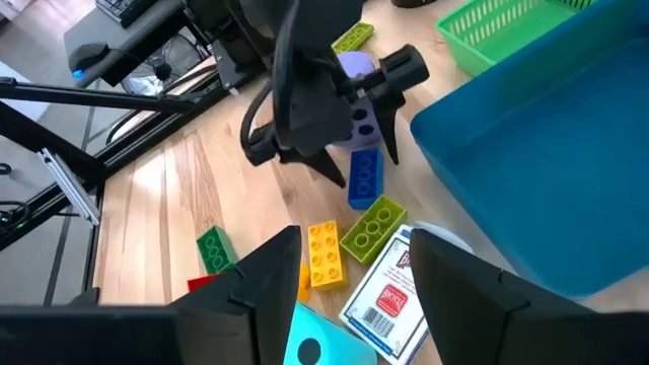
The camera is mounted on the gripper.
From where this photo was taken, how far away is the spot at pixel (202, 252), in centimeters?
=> Roughly 39.2 cm from the viewpoint.
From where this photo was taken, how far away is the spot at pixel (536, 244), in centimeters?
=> Roughly 26.7 cm from the viewpoint.
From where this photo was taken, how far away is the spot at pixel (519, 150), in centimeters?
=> Roughly 31.3 cm from the viewpoint.
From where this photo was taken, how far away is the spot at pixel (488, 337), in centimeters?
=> Roughly 6.4 cm from the viewpoint.
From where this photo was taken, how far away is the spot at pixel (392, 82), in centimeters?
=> Roughly 27.0 cm from the viewpoint.
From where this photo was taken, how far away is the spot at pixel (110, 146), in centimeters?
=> Roughly 65.2 cm from the viewpoint.
